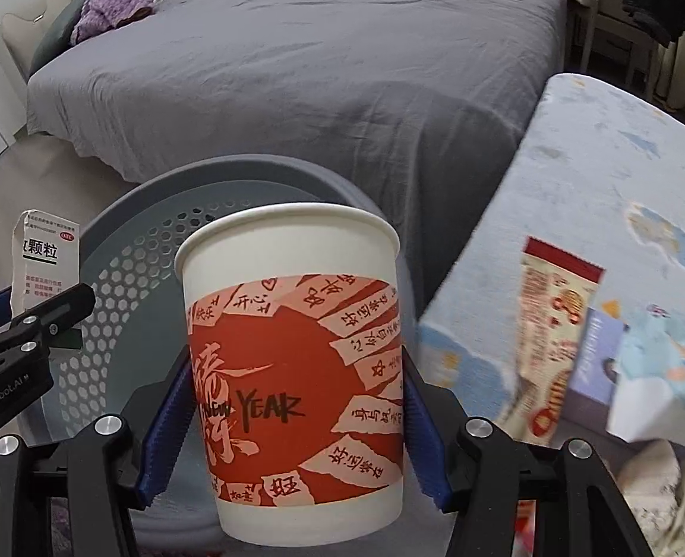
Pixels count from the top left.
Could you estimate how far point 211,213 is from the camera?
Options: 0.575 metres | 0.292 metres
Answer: 0.292 metres
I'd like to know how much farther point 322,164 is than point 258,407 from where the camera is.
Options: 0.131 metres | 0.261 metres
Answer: 0.261 metres
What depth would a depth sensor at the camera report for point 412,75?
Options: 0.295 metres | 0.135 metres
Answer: 0.295 metres
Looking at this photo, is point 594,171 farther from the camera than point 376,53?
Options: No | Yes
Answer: No
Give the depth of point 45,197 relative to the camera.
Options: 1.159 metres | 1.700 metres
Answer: 1.159 metres
